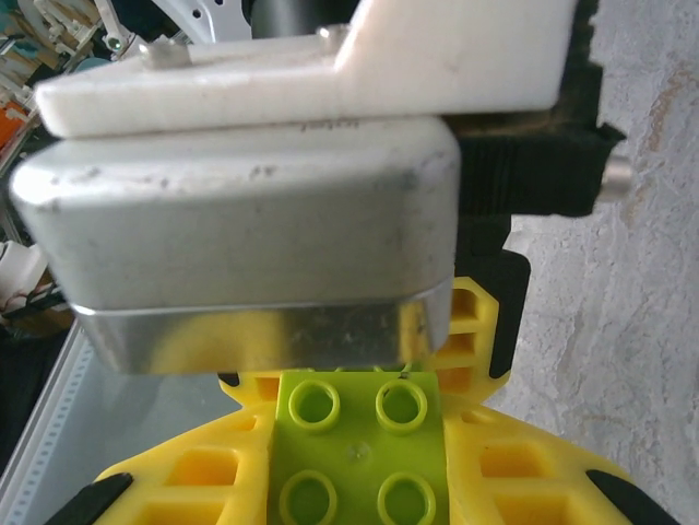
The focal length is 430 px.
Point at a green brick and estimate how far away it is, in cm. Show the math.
Location: (339, 462)
Edges: (273, 448), (443, 448)
Size in pixels = 443 - 273 = 170 px
Actual size ~ 2.9 cm
Depth = focal length * actual size / size in pixels = 430 * 2.9 / 170 = 7.3 cm
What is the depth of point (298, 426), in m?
0.077
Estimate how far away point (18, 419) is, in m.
0.743
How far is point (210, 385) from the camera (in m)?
0.406
